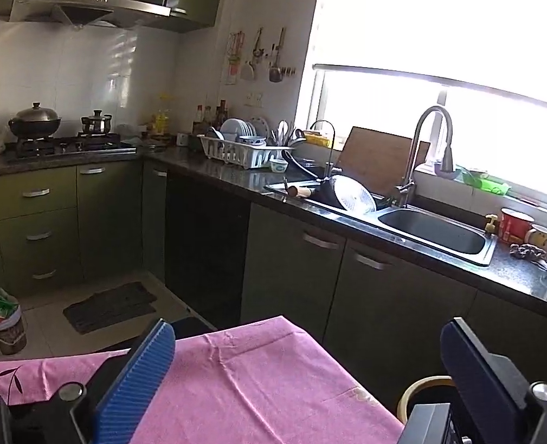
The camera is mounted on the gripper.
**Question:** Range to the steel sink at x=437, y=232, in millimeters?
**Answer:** 1123 mm

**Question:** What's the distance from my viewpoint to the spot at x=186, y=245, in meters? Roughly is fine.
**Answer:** 1.56 m

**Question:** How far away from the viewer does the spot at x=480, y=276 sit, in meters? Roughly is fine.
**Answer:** 0.70 m

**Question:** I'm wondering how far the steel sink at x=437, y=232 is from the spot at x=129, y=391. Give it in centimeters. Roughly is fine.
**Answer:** 122 cm

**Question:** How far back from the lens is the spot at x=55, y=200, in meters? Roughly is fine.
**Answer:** 1.43 m

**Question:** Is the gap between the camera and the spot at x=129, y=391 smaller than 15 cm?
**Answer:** Yes

